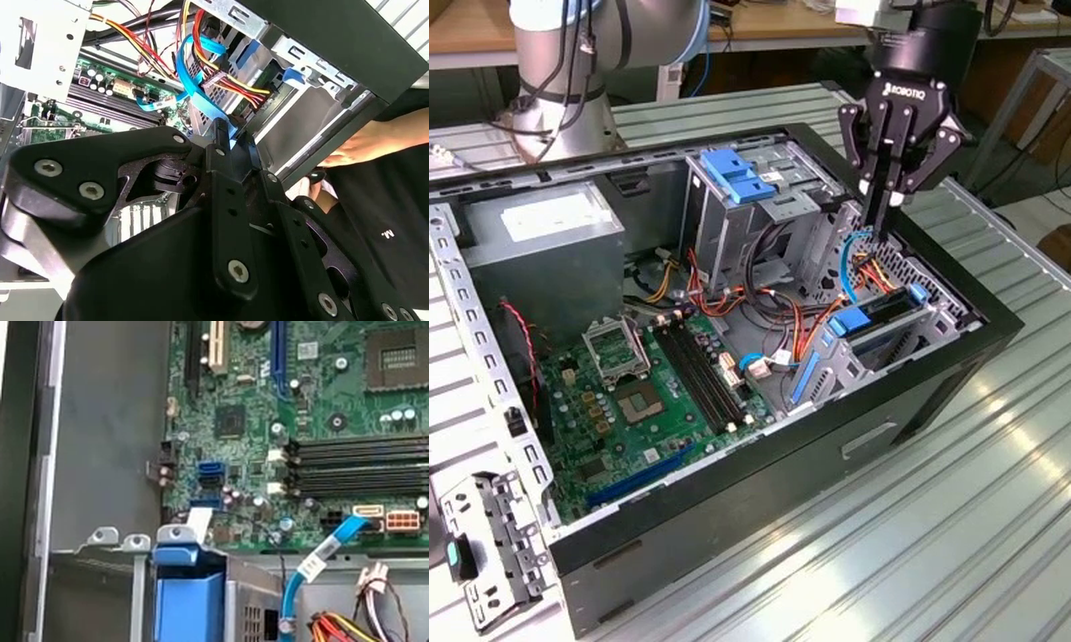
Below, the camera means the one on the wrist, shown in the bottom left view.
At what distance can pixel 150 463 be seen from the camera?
15.76 inches

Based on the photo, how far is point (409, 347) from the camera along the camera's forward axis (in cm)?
37.3

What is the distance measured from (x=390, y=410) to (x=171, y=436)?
0.151 meters

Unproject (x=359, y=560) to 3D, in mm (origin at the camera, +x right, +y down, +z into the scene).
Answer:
(92, 50, 360)

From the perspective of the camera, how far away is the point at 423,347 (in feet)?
1.210

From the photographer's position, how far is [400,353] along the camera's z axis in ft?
1.228

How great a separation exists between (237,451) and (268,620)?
14.1 cm

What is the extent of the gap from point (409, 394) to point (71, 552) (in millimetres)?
233

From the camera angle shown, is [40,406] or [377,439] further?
[377,439]

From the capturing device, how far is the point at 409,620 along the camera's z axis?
1.118 feet

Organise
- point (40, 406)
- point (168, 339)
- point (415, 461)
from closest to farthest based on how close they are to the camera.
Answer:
point (40, 406), point (415, 461), point (168, 339)

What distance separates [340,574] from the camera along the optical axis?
0.364m

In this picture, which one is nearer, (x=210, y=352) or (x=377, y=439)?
(x=377, y=439)

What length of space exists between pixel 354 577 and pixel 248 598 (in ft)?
0.406

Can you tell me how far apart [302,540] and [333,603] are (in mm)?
45

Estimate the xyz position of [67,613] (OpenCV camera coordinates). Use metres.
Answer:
(-0.076, 0.069, 0.296)

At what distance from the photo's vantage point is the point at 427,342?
0.368 metres

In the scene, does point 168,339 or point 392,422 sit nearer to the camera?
point 392,422

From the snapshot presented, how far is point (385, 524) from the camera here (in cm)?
34.7

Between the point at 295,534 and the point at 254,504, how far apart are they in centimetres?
3.3

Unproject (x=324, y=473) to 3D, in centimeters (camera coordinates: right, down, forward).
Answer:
(7.0, -0.5, 36.7)

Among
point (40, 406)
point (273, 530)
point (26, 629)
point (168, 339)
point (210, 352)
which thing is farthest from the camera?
point (168, 339)

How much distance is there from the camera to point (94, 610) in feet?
1.057
